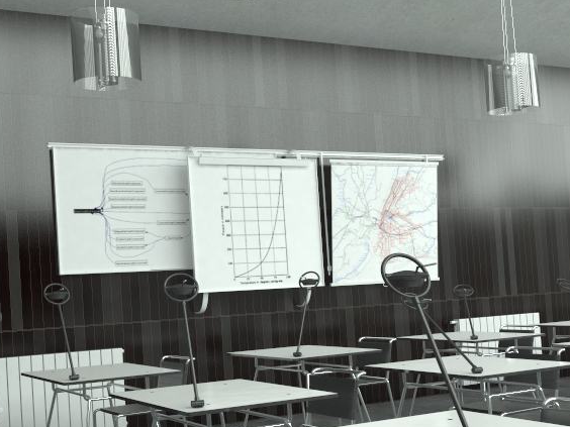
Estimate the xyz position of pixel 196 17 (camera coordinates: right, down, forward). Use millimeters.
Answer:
(-718, -1585, 7323)

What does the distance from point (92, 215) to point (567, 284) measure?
391 centimetres

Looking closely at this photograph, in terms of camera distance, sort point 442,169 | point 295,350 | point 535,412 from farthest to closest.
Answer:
point 442,169 > point 535,412 > point 295,350

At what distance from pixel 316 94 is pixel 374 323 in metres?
2.11

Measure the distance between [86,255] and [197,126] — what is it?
1.45 metres

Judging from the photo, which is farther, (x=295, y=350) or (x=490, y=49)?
(x=490, y=49)

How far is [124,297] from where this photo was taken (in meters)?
6.87

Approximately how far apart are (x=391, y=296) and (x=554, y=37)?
3.10 meters

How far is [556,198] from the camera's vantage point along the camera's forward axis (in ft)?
30.8

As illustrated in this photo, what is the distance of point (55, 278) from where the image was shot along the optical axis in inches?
260

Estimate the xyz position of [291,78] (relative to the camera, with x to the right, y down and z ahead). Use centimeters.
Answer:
(6, -118, 790)

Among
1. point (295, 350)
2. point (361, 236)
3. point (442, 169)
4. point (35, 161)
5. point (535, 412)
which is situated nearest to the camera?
point (295, 350)

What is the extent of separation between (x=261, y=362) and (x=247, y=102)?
2.20m

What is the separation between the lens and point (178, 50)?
24.2 feet

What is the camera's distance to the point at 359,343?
6.56 meters

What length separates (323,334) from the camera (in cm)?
776

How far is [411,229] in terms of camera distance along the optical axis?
8.22 metres

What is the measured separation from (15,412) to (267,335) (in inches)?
85.4

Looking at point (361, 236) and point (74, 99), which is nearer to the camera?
point (74, 99)

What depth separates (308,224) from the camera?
7528 millimetres

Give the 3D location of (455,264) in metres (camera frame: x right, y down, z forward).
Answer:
(1.63, 0.50, 8.59)

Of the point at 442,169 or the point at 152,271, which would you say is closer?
the point at 152,271

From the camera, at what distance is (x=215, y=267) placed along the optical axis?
7044mm
